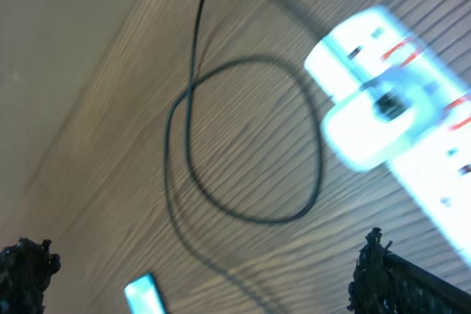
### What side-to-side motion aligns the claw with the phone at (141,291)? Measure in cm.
left: 9.3 cm

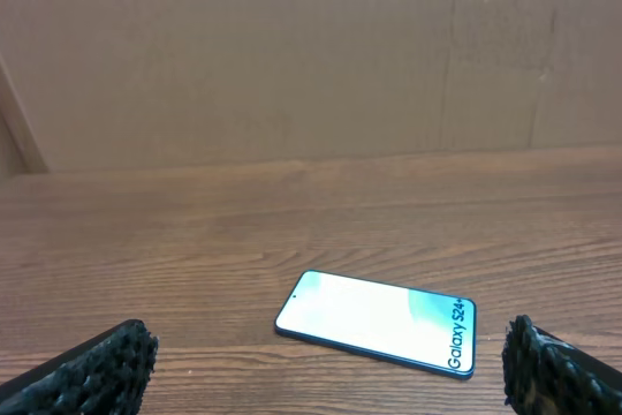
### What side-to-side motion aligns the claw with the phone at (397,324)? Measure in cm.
right: 5.2 cm

